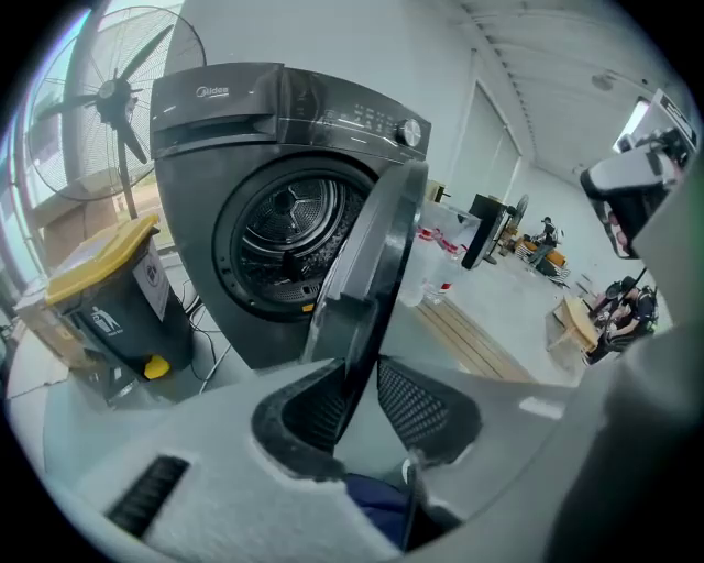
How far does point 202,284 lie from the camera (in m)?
0.281

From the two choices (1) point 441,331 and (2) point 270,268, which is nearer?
(2) point 270,268

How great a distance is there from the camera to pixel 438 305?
1261 millimetres

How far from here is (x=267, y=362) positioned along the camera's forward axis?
57.0 centimetres

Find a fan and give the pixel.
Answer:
(120, 122)

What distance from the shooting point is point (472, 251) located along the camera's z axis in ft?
6.977

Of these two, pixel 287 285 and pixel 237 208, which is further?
pixel 287 285

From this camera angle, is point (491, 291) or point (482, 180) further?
point (482, 180)

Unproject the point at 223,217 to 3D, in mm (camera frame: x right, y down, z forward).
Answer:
(-241, -113, 246)

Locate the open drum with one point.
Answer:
(293, 235)

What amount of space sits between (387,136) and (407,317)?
88.3 cm

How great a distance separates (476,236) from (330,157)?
8.250 ft

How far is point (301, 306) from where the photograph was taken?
506mm

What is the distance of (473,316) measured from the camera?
4.620 feet

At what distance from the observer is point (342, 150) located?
0.889ft

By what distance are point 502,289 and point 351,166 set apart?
2.814 meters

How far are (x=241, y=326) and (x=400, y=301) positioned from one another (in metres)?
0.893

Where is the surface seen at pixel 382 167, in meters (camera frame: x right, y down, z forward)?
(0.060, -0.255, 0.337)

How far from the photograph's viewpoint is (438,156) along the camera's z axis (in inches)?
53.24
